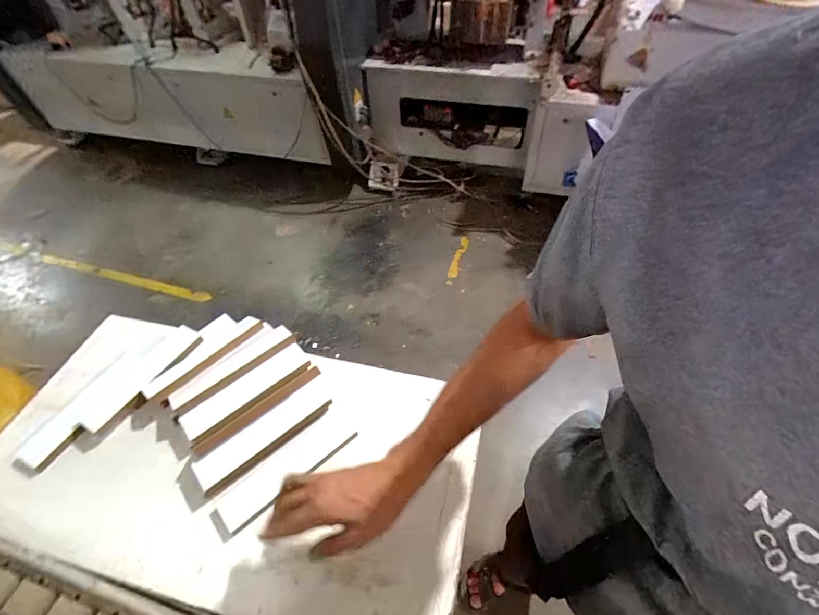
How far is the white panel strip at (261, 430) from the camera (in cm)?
56.9
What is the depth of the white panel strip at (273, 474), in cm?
54.9
